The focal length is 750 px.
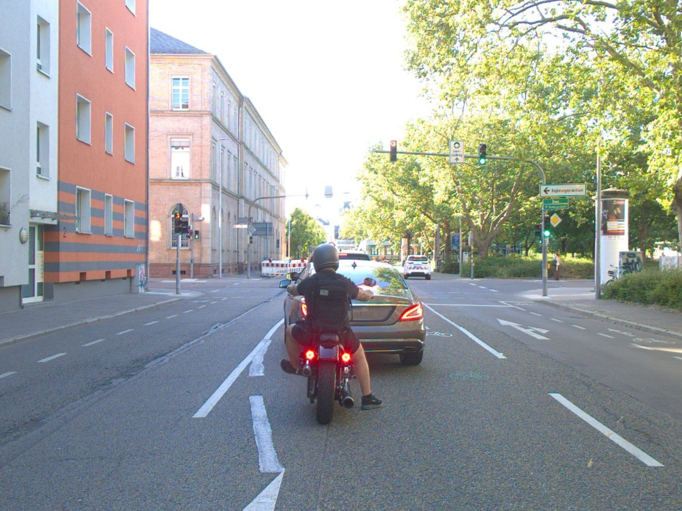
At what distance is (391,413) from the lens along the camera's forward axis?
741 centimetres

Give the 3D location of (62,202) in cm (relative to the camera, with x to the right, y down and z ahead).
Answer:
(-813, -147, 2225)

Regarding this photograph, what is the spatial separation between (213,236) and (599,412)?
44838 millimetres

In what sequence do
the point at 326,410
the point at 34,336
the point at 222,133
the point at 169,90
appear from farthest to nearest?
the point at 222,133
the point at 169,90
the point at 34,336
the point at 326,410

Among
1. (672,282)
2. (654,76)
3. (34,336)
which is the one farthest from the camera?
(672,282)

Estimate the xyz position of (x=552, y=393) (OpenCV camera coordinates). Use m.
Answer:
(2.43, 1.51, 8.57)

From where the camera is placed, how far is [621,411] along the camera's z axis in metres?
7.59

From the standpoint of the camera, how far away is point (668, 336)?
15.4 meters

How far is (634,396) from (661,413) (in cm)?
94

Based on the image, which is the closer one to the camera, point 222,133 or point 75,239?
point 75,239

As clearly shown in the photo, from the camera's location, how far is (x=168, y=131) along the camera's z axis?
48471mm

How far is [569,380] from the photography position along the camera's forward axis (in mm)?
9413

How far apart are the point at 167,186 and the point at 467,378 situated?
41349 millimetres

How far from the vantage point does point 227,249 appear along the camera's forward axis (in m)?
55.1

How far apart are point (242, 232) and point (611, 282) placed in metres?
39.0

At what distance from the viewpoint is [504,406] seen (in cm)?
769

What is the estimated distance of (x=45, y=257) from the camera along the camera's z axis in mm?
22094

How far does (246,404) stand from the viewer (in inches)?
312

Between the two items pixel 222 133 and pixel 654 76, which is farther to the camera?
pixel 222 133

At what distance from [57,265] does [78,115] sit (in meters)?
5.24

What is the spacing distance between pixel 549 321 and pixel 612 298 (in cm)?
783

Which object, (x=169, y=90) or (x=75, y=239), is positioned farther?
(x=169, y=90)

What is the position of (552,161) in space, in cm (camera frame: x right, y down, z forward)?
(1414, -598, 4982)
